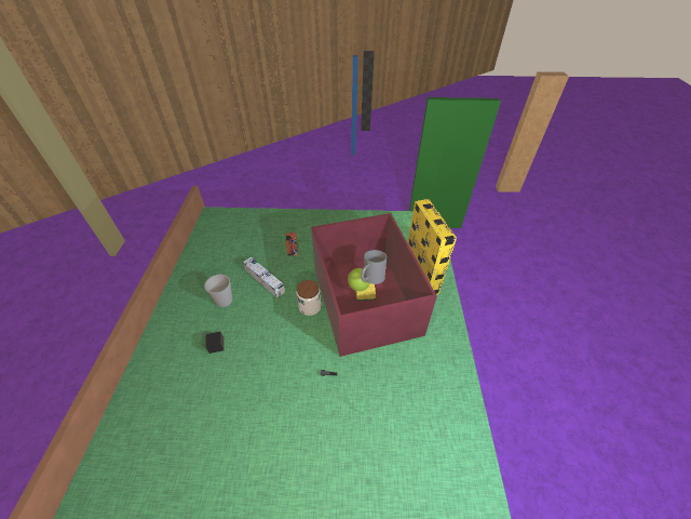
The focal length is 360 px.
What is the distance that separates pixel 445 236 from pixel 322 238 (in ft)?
1.442

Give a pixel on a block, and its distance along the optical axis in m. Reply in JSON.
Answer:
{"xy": [215, 342], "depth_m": 1.151}

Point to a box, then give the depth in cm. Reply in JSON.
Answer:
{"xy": [431, 242], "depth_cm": 120.1}

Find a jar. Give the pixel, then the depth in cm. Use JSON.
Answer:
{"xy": [309, 297], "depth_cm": 120.5}

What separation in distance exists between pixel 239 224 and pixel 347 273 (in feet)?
1.862

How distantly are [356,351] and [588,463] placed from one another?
135.1cm

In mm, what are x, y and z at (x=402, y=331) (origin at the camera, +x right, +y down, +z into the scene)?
(183, 232, 1158)

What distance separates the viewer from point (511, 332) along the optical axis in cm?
213.9

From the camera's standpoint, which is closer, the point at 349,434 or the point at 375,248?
the point at 349,434

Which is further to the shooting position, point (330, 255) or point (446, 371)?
point (330, 255)

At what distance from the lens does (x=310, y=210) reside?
66.43 inches

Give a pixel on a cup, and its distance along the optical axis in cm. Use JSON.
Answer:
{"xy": [219, 285], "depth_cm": 131.2}

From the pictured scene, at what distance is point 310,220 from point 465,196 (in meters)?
1.396

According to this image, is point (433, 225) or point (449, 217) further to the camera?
point (449, 217)

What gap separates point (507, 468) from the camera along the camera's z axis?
5.392ft

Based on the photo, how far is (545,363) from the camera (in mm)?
2001

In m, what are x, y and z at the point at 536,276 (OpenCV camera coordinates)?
(1.297, 0.114, 2.444)

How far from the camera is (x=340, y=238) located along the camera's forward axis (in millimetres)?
1341

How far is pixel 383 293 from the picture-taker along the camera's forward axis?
1.344 m

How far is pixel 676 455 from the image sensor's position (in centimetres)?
168.1

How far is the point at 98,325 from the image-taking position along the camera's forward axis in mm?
2168
